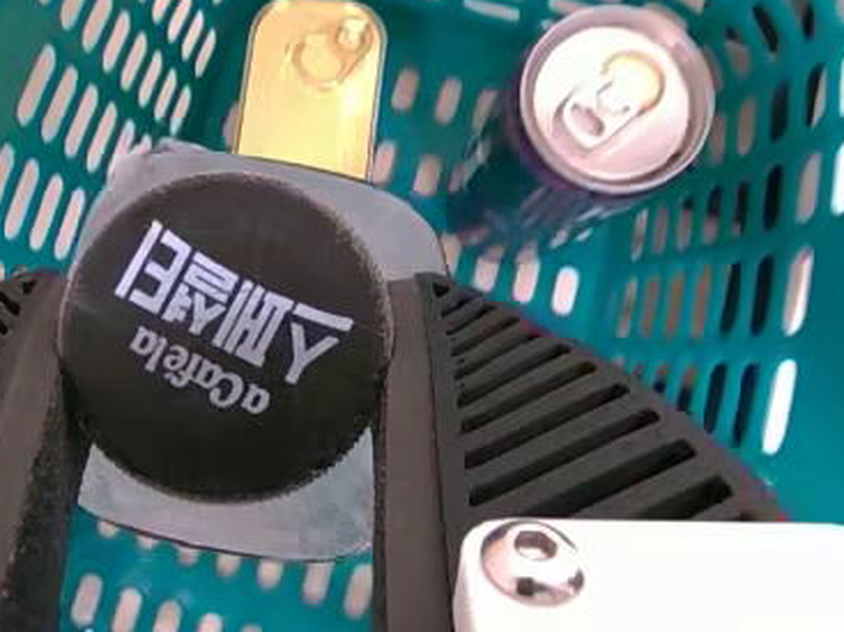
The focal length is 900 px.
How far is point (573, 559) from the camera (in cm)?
6.6
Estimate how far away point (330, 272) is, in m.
0.105
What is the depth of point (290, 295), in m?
0.104
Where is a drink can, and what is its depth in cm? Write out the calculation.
Position in the image: (603, 113)
Edges: (506, 90), (656, 187)
Apparent size = sqrt((656 - 506)^2 + (187 - 90)^2) = 179 px
Real size ≈ 5.0 cm
Distance from the camera = focal length * real size / apparent size = 900 * 5.0 / 179 = 25.1 cm
